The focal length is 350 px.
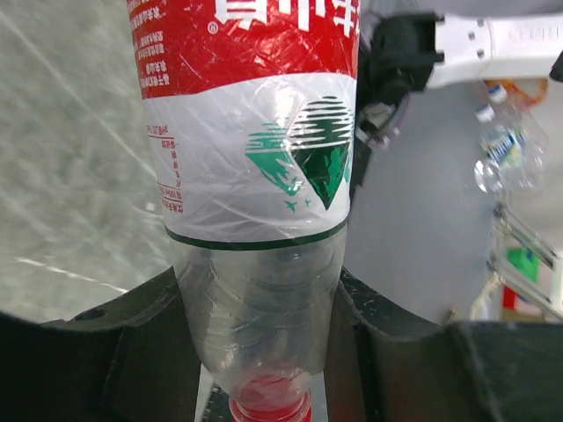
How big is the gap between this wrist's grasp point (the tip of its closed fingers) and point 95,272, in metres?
0.234

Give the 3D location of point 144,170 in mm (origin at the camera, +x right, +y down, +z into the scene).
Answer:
(-136, -42, 345)

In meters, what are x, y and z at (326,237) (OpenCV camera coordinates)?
(0.011, 0.006, 0.082)

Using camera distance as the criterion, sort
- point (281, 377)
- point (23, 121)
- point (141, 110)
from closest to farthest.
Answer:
point (281, 377) → point (23, 121) → point (141, 110)

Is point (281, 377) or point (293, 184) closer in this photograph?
point (293, 184)

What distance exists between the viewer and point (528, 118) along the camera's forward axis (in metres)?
0.776

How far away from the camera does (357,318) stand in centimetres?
7.5

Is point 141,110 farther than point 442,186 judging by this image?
No

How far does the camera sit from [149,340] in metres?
0.073

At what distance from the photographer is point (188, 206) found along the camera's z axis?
3.08 inches

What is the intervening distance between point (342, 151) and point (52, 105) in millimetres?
327

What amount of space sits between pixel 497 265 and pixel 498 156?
223 millimetres

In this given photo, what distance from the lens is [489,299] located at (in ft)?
2.252

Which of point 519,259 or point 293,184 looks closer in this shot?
point 293,184

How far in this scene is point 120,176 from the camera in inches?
13.09

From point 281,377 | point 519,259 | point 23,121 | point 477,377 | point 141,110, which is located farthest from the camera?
point 519,259

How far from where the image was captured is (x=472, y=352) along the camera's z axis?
1.36 inches

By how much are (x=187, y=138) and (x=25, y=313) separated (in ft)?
0.991

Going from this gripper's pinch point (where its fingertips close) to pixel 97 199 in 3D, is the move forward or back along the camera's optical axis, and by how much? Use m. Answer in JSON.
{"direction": "forward", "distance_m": 0.170}

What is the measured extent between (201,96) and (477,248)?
0.740m

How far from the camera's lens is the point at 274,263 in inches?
3.12

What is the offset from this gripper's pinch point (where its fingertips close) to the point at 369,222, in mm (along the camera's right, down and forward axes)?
(139, -3, 362)

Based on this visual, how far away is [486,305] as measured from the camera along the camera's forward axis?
67.7 centimetres

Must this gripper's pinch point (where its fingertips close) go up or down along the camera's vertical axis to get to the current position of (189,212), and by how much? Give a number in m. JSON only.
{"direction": "up", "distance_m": 0.018}

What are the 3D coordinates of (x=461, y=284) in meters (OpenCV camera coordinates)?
(0.336, 0.132, 0.635)

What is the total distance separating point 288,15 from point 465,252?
694mm

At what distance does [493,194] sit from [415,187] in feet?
0.906
